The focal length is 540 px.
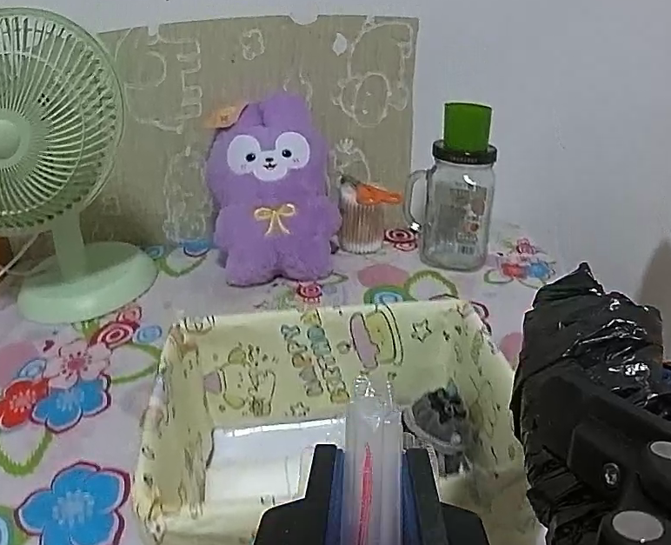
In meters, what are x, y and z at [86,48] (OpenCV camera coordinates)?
(-0.212, -0.194, 0.392)

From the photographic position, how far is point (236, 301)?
54.7 centimetres

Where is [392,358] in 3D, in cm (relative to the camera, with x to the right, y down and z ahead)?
(3.8, 5.7, 35.0)

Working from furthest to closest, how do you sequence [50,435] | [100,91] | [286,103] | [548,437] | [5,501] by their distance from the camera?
[286,103] > [100,91] > [50,435] > [5,501] > [548,437]

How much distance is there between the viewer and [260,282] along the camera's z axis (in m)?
0.578

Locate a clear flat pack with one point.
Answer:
[265,456]

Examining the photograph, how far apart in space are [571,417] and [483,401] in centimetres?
19.8

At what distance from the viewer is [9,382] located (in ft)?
1.394

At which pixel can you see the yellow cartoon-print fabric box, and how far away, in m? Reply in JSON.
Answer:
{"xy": [177, 410], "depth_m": 0.282}

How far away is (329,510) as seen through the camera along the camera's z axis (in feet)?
0.297

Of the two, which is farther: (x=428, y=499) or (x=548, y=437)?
(x=548, y=437)

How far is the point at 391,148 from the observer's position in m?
0.679

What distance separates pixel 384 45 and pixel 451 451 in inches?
19.86

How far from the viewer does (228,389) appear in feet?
1.138

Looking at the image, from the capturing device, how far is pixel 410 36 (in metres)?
0.618

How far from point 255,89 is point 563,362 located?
576mm

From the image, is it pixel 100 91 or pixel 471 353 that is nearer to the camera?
pixel 471 353

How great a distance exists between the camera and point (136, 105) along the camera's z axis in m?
0.608

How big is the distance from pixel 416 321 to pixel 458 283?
0.247 m
